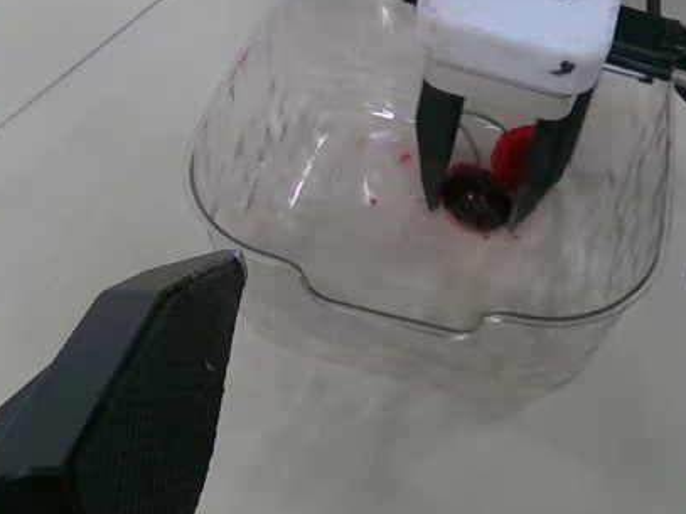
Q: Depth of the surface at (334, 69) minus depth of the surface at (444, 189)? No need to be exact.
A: 0.05 m
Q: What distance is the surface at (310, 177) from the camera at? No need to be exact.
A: 0.29 m
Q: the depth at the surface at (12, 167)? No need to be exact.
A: 0.31 m
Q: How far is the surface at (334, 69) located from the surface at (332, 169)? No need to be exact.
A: 0.05 m
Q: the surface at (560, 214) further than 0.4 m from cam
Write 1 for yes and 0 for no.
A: 0
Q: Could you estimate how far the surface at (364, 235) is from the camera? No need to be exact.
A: 0.28 m
